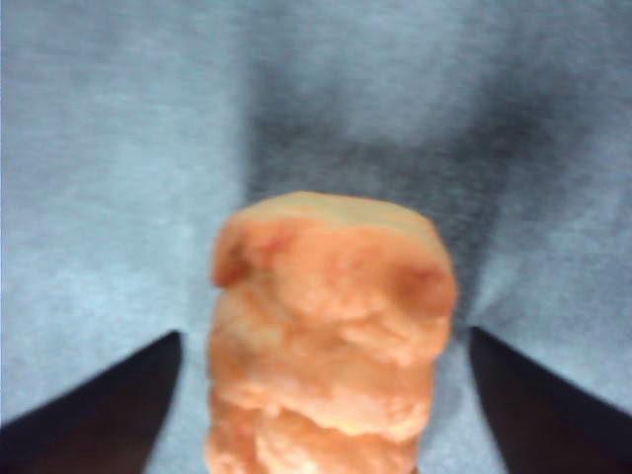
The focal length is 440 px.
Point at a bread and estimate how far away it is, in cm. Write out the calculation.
Location: (337, 301)
Opposite edges: (212, 332), (447, 336)
Apparent size = √((447 - 212)² + (336 - 332)²) = 235 px
Physical size ≈ 5.1 cm
Distance = focal length × physical size / apparent size = 440 × 5.1 / 235 = 9.5 cm
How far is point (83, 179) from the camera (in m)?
0.140
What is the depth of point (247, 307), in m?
0.095
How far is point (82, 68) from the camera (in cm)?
12.7
